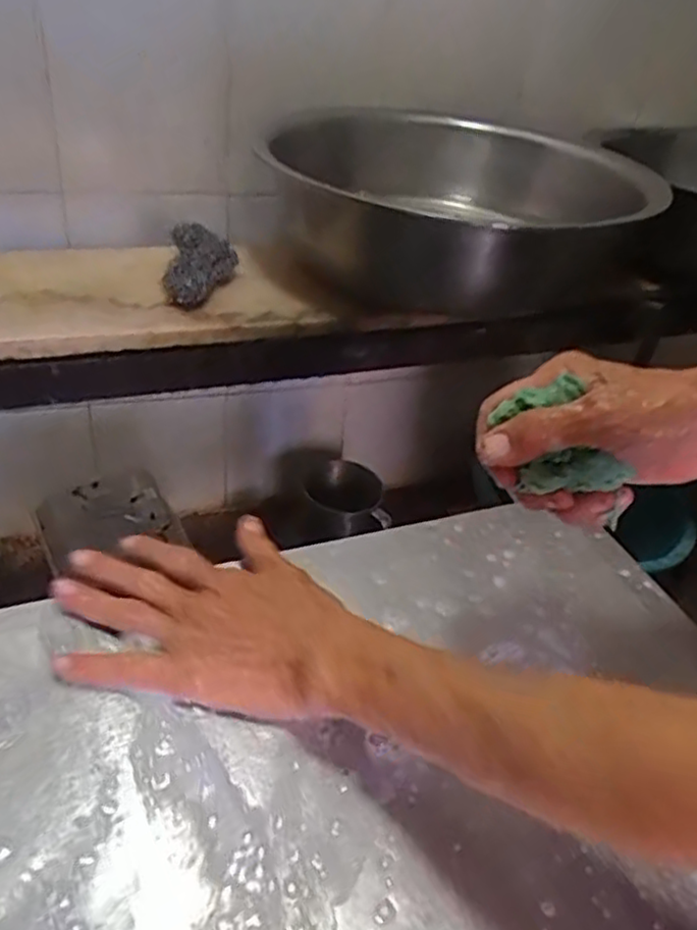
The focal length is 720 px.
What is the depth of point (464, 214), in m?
0.755
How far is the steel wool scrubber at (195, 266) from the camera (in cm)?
69.9
